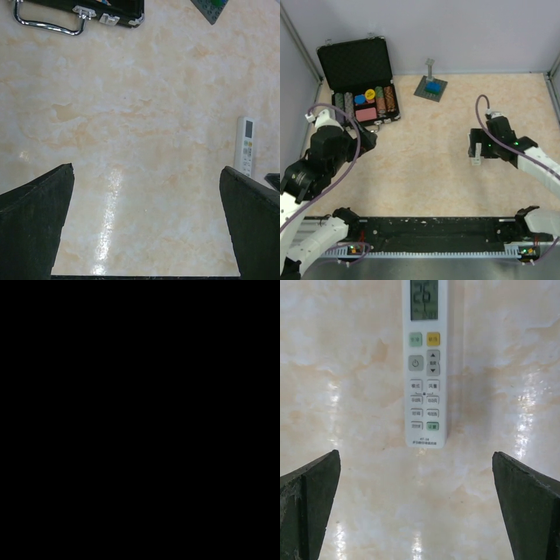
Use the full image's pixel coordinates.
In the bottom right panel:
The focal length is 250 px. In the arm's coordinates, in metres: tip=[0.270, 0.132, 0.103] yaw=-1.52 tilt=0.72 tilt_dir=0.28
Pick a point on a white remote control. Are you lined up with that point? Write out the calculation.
White remote control: at (424, 367)
Spot straight below the gripper: (433, 432)
Error right in the image ≈ -0.007 m
Error up in the image ≈ 0.054 m
Image right, in the arm's axes = (cos(yaw), sin(yaw)) = (cos(-1.52), sin(-1.52)) = (0.051, -0.999)
Image up, in the arm's axes = (-sin(yaw), cos(yaw)) = (0.999, 0.051)
Move = error right * image right + error up * image up = -0.007 * (0.051, -0.999) + 0.054 * (0.999, 0.051) = (0.054, 0.010) m
Goal = tip + move = (0.270, 0.132) + (0.054, 0.010) = (0.324, 0.142) m
Distance to move = sqrt(0.054^2 + 0.010^2) = 0.055 m
Lined up (within 0.02 m)? 0.055 >= 0.02, so no
